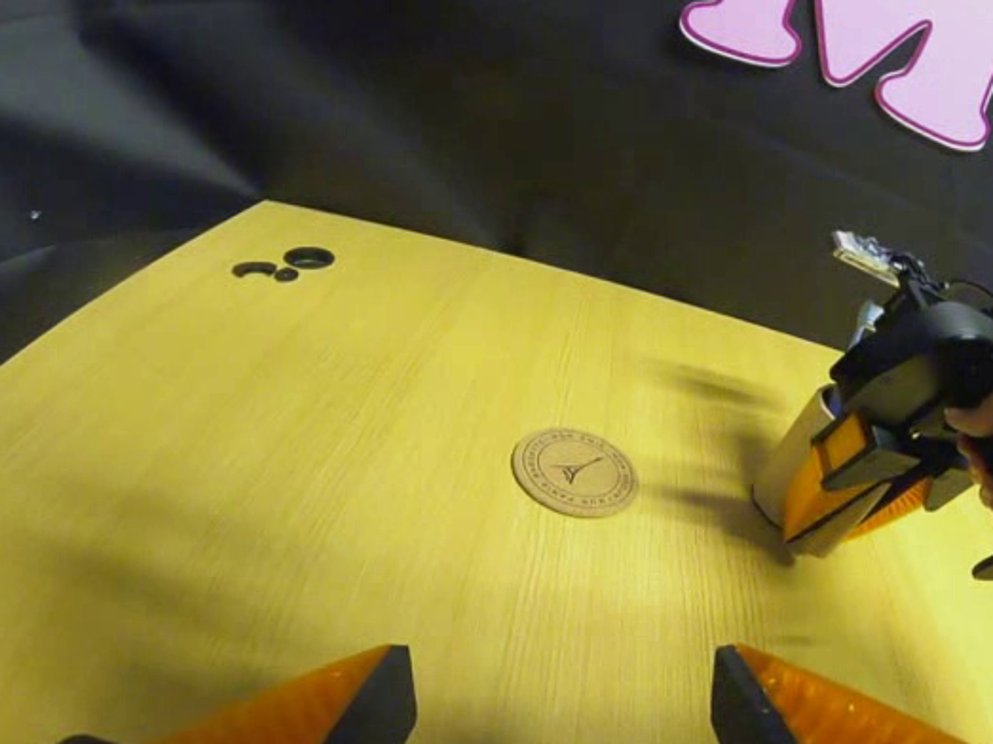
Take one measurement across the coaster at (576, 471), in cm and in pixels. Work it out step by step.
Actual size ≈ 9.0 cm
Edge pixels: (514, 452), (634, 493)
Apparent size = √((634 - 514)² + (493 - 452)²) = 127 px
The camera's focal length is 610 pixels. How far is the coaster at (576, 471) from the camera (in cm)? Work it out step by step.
Depth = focal length · actual size / apparent size = 610 · 9.0 / 127 = 43.2 cm
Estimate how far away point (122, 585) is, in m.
0.235
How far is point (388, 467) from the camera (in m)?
0.370
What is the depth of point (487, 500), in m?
0.371
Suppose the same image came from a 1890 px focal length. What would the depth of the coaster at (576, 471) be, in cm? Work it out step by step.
Depth = focal length · actual size / apparent size = 1890 · 9.0 / 127 = 133.9 cm
